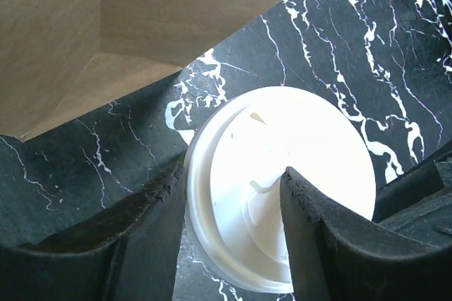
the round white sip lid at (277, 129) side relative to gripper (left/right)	right
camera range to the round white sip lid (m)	0.152
